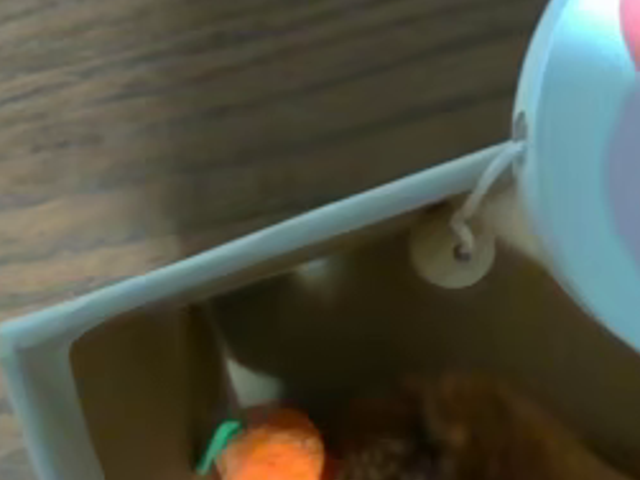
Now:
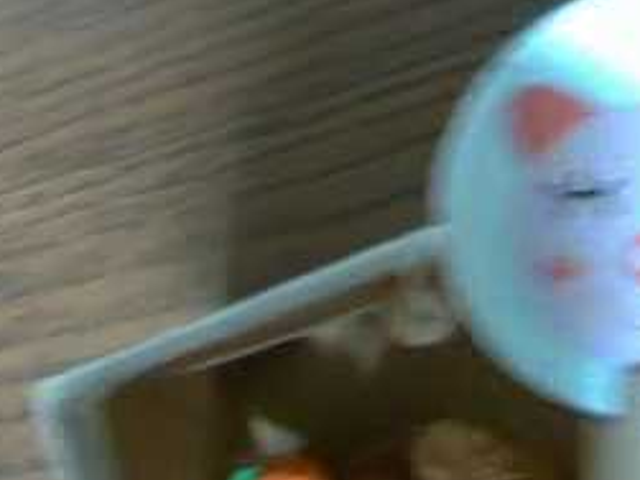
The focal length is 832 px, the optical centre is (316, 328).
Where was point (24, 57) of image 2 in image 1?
out of view
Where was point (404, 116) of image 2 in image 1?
[403, 26]
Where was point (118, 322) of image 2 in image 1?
[71, 252]
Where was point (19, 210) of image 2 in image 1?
out of view
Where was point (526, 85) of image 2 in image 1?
out of view
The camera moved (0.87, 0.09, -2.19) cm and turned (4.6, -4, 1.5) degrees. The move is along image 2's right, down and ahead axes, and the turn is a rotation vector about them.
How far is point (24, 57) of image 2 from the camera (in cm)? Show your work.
Same point in image 1: out of view, so can't triangulate
Estimated depth ≈ 22.1 cm
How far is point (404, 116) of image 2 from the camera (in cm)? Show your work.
Same point in image 1: (403, 26)
Lens distortion: small
Corrected for the turn = (403, 26) rotated by (-4.6, 4, -1.5) degrees = (452, 94)
Disparity in x = 452 - 404 = 48 px
Pixels from centre = 452 - 316 = 136 px
Depth = (focal length · move right - pixels from centre · move ahead) / disparity = (832 · 0.87 - 136 · (-2.19)) / 48 = (723.84 - (-297.84)) / 48 = 1021.68 / 48 = 21.3 cm
